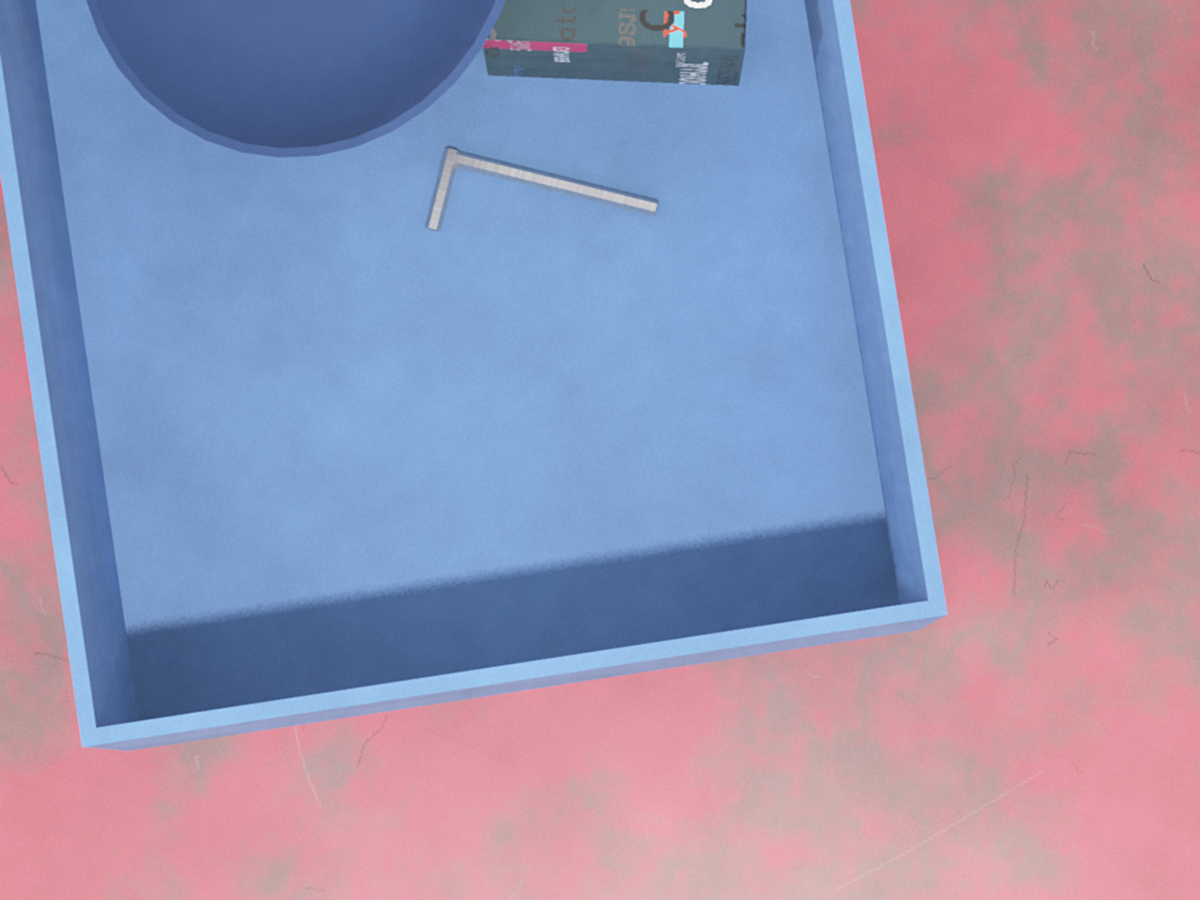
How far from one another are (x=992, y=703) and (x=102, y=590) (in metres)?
0.290

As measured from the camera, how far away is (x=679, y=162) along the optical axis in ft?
4.524

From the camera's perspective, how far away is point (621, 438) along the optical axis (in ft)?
4.500

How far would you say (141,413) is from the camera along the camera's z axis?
1373 millimetres

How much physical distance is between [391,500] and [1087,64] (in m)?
0.270

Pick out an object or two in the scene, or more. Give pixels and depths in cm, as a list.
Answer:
- hex key (525, 178): 137.4 cm

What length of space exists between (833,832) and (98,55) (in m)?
0.350

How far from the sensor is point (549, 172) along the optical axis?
4.523ft

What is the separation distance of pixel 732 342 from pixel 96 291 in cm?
20.9

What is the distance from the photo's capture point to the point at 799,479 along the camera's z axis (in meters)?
1.370

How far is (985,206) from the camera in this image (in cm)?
138.0

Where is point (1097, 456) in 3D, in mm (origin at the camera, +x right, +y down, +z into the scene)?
(163, 2, 1373)

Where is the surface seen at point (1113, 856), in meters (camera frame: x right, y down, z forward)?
(0.166, 0.132, 1.363)

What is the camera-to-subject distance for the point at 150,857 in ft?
4.475

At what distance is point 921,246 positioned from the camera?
1379mm
